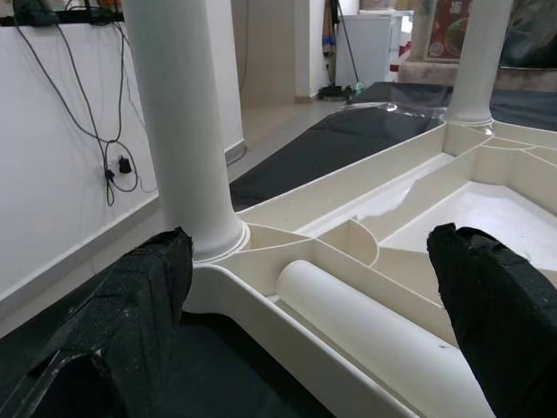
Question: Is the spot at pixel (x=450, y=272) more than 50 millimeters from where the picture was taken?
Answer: Yes.

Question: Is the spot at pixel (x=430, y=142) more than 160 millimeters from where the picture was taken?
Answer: Yes.

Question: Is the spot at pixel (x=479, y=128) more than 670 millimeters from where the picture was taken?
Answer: No.

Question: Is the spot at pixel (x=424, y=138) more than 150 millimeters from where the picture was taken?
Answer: Yes.

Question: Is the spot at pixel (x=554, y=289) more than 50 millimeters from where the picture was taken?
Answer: Yes.

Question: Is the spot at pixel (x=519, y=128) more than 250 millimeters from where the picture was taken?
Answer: Yes.

